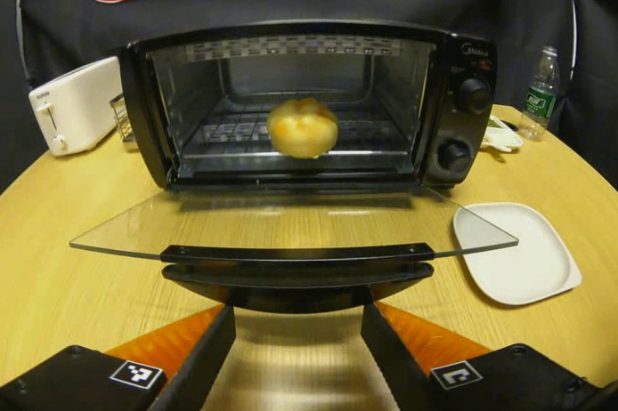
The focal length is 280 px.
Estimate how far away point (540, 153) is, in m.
0.362
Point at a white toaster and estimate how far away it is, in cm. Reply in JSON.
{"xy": [71, 100], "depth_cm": 30.9}
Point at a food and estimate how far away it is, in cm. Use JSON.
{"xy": [301, 120], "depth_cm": 23.0}
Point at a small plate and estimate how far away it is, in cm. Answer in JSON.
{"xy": [526, 271], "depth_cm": 19.1}
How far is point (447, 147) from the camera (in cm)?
23.3
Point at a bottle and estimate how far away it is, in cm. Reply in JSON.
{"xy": [539, 124], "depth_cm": 37.1}
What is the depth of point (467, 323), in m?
0.166
